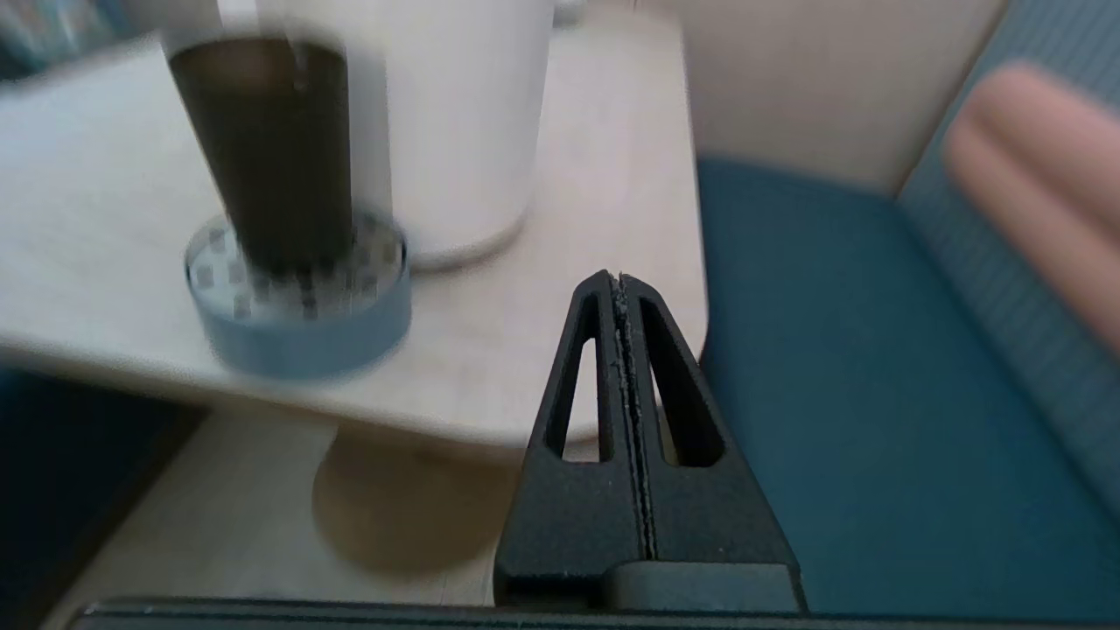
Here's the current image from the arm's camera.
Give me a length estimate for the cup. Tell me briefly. 12.4 centimetres or so.
